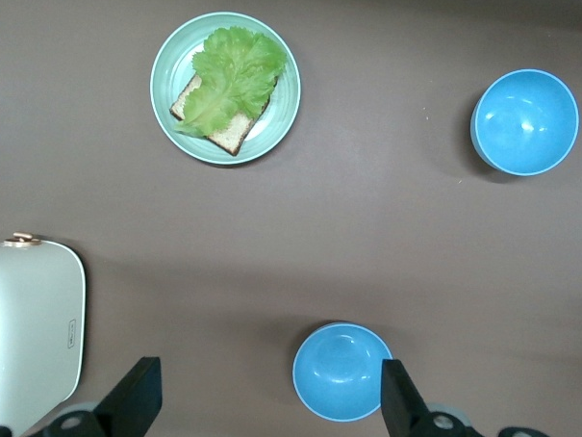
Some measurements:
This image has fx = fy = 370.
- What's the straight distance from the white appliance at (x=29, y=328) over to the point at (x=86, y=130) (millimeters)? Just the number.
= 266
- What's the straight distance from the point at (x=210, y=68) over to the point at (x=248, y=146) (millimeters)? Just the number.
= 108
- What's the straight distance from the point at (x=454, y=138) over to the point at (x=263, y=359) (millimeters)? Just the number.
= 416
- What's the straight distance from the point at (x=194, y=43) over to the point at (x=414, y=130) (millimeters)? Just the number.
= 319
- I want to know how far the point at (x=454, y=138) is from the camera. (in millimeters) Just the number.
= 517
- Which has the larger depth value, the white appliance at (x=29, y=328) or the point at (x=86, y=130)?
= point at (x=86, y=130)
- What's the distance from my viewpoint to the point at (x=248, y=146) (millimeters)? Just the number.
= 510
